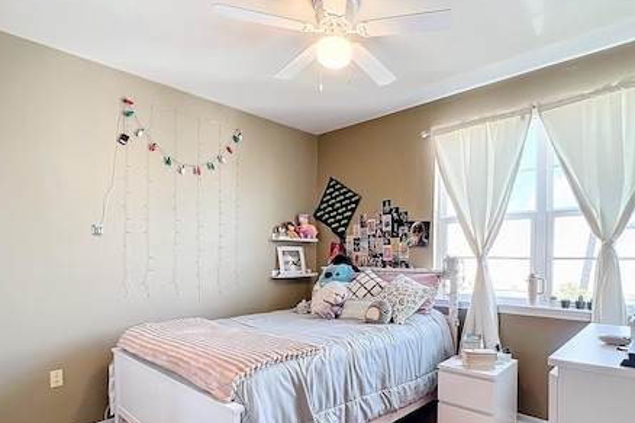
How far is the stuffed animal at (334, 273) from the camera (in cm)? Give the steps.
Edge pixels: (319, 276), (356, 272)
True span ≈ 36.1 cm
Apparent span = √((356 − 319)² + (276 − 272)²) = 37 px
Focal length ≈ 390 px
Depth = focal length × true span ÷ apparent span = 390 × 36.1 ÷ 37 = 380.5 cm
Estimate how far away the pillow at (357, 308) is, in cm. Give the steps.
Edge pixels: (339, 318), (376, 299)
True span ≈ 33.9 cm
Apparent span = √((376 − 339)² + (318 − 299)²) = 42 px
Depth = focal length × true span ÷ apparent span = 390 × 33.9 ÷ 42 = 314.8 cm
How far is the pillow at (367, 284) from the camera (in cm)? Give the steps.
Edge pixels: (348, 284), (386, 284)
True span ≈ 33.0 cm
Apparent span = 386 − 348 = 38 px
Depth = focal length × true span ÷ apparent span = 390 × 33.0 ÷ 38 = 338.7 cm
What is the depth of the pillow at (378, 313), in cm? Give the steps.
Edge pixels: (365, 312), (391, 312)
True span ≈ 19.6 cm
Apparent span = 391 − 365 = 26 px
Depth = focal length × true span ÷ apparent span = 390 × 19.6 ÷ 26 = 294.0 cm
